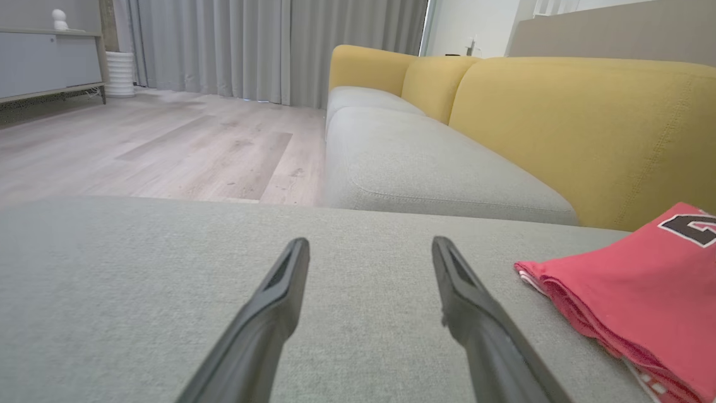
[request] Say which is more distant from the camera: the jersey at <660, 297> or the yellow backrest at <596, 119>.
[reply] The yellow backrest
[request] i need the depth for the spot at pixel <698, 152>
Roughly is fine.
[reply] Around 0.56 meters
[request] From the viewpoint of this shot, is the spot at pixel <23, 248> under 0.2 meters away?
[reply] No
[request] distance camera the spot at pixel <659, 187>
Roughly is fine.
[reply] Around 0.60 meters
[request] In the actual world, the jersey at <660, 297> is how far from the yellow backrest at <596, 119>? Roughly is fine.
[reply] Around 0.65 meters
[request] What's the range from the camera to the spot at pixel <72, 305>? Roughly is fine.
[reply] Around 0.21 meters
[request] If you stretched a string from the spot at pixel <698, 152> straight to the spot at pixel <72, 305>, how long would it be? Roughly is fine.
[reply] Around 0.96 meters
[request] Camera-to-spot at pixel <217, 53> range? Roughly is fine.
[reply] Around 3.27 meters
